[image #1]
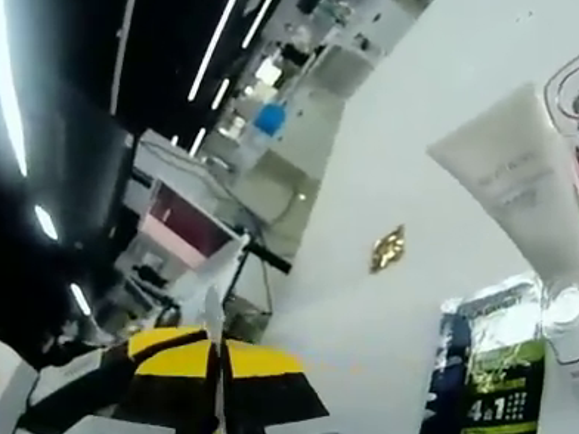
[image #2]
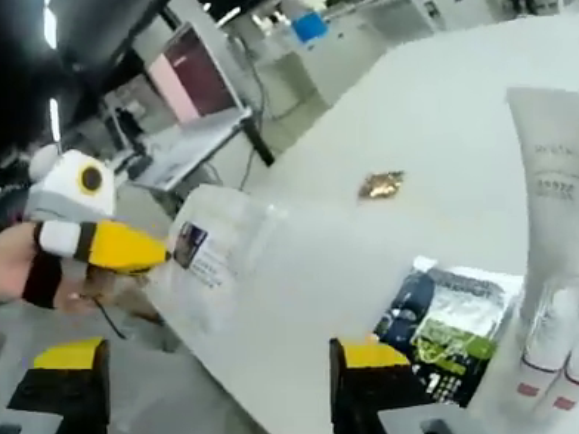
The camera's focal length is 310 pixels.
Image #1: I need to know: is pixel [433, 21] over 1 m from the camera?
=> no
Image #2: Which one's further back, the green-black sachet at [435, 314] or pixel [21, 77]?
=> pixel [21, 77]
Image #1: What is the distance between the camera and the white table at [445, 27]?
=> approximately 0.62 m
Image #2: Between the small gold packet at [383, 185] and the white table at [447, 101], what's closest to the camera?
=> the small gold packet
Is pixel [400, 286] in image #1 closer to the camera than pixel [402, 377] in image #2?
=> no
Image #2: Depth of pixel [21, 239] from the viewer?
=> approximately 0.19 m
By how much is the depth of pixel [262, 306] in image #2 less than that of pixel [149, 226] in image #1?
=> 0.47 m
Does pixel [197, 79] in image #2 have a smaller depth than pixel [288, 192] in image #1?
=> yes
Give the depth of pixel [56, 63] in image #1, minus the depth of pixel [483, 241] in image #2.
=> 1.68 m
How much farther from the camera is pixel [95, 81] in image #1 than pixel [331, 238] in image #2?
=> 2.22 m
